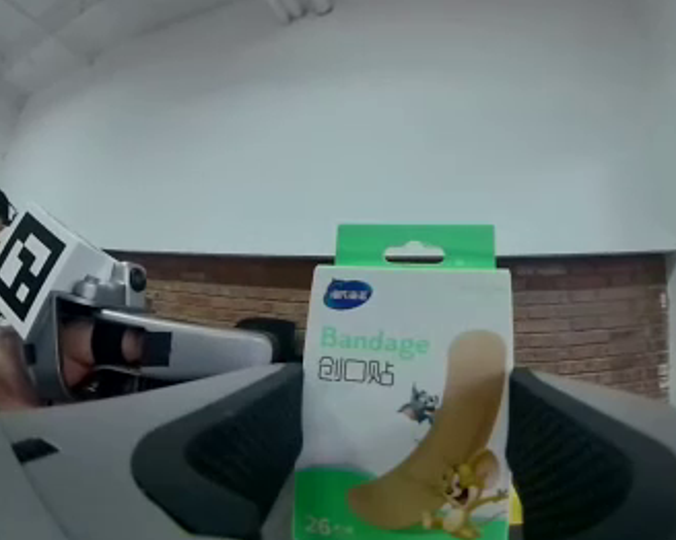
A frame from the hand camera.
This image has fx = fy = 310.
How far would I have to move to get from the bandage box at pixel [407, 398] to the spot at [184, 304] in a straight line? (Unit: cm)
It's about 176.7 centimetres.
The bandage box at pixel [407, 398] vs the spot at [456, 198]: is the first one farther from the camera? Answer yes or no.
No.
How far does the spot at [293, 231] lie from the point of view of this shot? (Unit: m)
Estimated at 1.321 metres.
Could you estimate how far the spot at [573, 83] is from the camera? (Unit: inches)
Estimated at 37.9 inches.
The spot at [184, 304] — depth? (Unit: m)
The camera is 1.644 metres from the spot at [184, 304].
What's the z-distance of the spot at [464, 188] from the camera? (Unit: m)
Roughly 1.106 metres.
